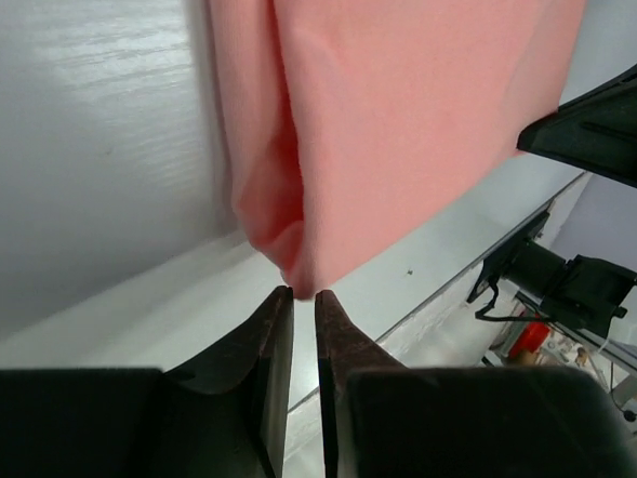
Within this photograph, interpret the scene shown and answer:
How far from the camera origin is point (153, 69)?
0.108 metres

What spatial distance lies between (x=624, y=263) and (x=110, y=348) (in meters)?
0.876

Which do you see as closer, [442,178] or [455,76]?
[455,76]

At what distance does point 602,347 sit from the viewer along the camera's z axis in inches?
30.11

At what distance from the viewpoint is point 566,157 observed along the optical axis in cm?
25.4

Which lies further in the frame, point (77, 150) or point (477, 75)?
point (477, 75)

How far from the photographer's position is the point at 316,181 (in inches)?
5.54

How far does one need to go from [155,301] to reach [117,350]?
23 mm

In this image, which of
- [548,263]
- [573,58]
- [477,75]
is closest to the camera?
[477,75]

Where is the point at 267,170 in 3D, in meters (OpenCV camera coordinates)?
(-0.017, -0.023, 0.142)

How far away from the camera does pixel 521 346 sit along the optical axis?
148.9cm

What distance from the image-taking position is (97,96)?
0.102 metres

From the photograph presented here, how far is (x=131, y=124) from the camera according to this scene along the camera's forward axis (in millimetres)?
112

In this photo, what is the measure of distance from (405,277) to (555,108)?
155mm

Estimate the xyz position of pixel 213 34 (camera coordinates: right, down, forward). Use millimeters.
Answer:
(-28, -55, 113)

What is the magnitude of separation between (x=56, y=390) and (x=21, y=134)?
85mm

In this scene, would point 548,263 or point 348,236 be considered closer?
point 348,236

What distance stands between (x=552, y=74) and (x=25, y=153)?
0.256 m

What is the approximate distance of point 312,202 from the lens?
0.469ft

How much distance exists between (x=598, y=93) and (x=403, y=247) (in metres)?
0.146

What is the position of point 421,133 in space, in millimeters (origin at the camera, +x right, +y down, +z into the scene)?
(44, -45, 179)

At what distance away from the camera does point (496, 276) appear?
1.816 ft

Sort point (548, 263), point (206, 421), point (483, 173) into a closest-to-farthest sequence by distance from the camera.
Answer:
point (206, 421) < point (483, 173) < point (548, 263)
